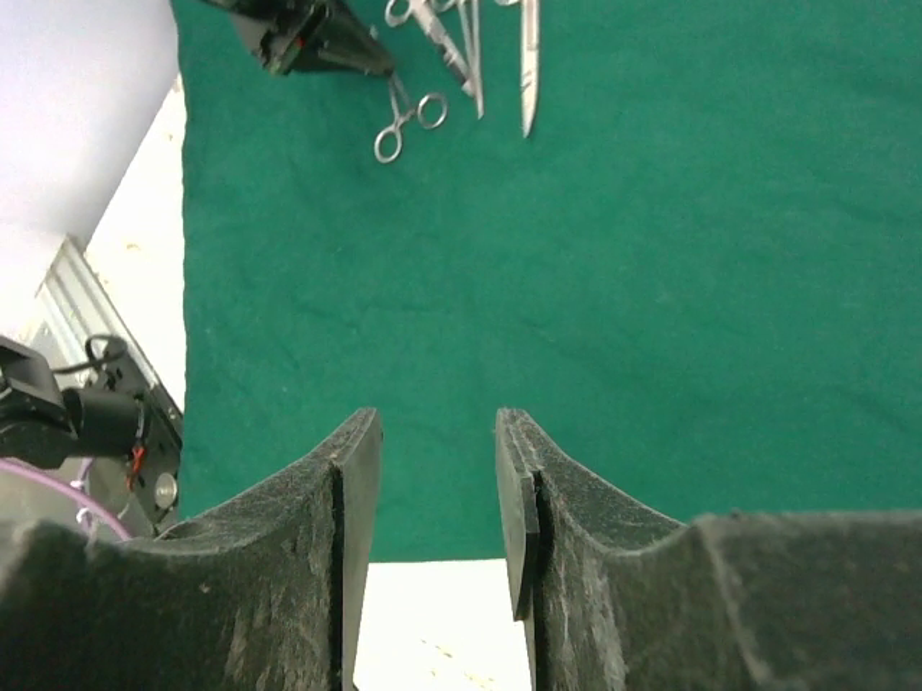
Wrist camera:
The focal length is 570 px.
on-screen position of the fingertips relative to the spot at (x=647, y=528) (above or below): above
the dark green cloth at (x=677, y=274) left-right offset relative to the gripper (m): right: 0.124
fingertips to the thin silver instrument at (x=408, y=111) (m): 0.334
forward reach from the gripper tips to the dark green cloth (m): 0.141
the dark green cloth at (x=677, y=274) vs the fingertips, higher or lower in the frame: higher
